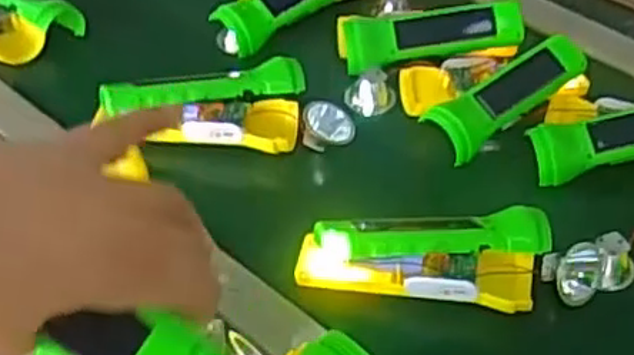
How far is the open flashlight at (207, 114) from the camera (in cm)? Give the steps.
Endpoints: (99, 88), (298, 107)
Real size: about 16.5 cm
Size in pixels = sqrt((298 - 99)^2 + (107 - 88)^2) = 200 px
Focal length: about 850 px
Depth = focal length * real size / size in pixels = 850 * 16.5 / 200 = 70.1 cm
